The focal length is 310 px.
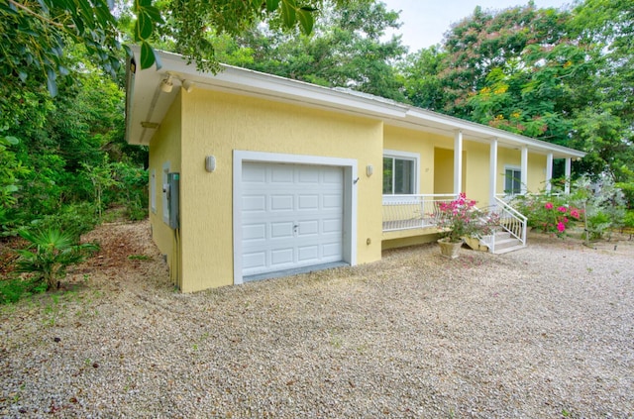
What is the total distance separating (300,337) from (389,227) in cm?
483

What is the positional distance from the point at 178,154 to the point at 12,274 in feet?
13.3

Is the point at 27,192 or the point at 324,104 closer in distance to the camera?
the point at 324,104

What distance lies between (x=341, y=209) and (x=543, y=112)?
45.2 ft

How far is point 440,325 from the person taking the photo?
392cm

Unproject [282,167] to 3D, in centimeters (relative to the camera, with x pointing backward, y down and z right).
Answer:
(-598, -80, -66)

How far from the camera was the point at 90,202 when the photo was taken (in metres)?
13.5

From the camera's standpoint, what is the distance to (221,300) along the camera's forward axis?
4.65 meters

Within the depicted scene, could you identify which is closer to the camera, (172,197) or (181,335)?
(181,335)

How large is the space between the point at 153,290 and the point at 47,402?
2705 mm

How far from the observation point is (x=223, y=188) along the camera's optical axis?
514 cm

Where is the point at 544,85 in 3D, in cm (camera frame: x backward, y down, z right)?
(-1466, -585, 1073)

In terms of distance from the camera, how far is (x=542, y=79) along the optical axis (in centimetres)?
1479

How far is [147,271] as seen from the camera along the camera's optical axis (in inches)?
241

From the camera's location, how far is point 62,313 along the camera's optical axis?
4.02 meters

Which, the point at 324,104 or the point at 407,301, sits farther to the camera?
the point at 324,104

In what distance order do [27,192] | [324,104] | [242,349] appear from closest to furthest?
[242,349]
[324,104]
[27,192]

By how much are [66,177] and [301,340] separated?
13872 mm

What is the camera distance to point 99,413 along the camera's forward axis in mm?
2283

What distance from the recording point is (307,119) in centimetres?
596

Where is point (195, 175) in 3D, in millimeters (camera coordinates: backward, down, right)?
(-4902, -532, -1915)

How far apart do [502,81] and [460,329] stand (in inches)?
679

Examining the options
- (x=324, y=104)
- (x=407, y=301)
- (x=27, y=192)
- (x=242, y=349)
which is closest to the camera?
(x=242, y=349)
